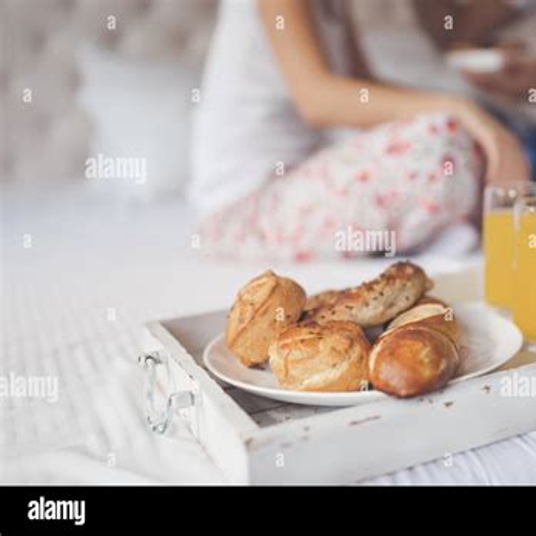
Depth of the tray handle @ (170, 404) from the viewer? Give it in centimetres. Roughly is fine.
95 cm
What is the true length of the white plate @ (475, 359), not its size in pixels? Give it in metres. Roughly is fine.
0.26 m
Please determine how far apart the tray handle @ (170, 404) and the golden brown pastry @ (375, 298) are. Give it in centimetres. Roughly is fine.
19 cm
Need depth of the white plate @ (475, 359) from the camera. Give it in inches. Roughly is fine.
39 in
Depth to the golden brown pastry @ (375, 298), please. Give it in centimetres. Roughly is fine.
101 cm
